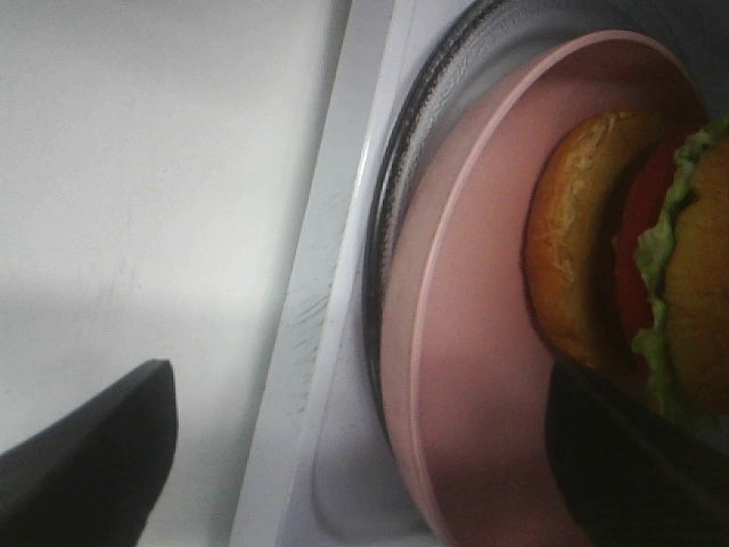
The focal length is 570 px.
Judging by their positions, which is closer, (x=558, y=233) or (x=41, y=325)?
(x=41, y=325)

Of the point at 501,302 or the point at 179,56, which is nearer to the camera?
the point at 179,56

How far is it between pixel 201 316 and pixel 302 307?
4.5 centimetres

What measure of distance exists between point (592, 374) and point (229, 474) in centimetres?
15.9

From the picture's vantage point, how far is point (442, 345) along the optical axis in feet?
0.67

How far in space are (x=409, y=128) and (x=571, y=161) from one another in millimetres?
66

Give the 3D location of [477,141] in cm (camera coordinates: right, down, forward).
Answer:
(3.1, -3.0, 15.6)

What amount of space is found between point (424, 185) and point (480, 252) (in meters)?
0.05

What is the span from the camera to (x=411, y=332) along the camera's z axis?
0.505 ft

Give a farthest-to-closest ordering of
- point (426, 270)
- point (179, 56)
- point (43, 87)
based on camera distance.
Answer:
point (179, 56) → point (43, 87) → point (426, 270)

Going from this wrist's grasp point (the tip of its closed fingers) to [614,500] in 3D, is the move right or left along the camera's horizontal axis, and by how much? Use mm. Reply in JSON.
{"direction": "right", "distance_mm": 41}

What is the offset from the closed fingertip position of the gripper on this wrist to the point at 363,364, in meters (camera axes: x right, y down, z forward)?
(-0.001, 0.007, 0.070)

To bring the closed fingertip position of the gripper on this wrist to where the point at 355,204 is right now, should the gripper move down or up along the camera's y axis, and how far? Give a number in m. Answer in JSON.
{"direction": "up", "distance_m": 0.046}

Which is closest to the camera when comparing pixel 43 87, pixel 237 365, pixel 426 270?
pixel 426 270

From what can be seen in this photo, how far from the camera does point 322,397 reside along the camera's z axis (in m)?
0.18

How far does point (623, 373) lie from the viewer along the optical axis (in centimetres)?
21.6

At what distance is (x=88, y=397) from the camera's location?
188 millimetres

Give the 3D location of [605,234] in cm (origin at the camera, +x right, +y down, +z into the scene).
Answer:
(8.6, -0.6, 20.4)

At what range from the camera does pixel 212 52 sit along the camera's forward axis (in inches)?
7.94

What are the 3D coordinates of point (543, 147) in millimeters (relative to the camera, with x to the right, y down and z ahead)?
(68, -40, 217)

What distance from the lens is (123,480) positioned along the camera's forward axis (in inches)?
3.71

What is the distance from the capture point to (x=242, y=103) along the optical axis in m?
0.21

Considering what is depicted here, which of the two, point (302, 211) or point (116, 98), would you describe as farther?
point (302, 211)

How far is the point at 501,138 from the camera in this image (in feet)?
0.68

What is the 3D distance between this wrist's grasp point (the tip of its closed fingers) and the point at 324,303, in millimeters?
62

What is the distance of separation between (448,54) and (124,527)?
0.530ft

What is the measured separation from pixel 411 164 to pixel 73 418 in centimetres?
12.6
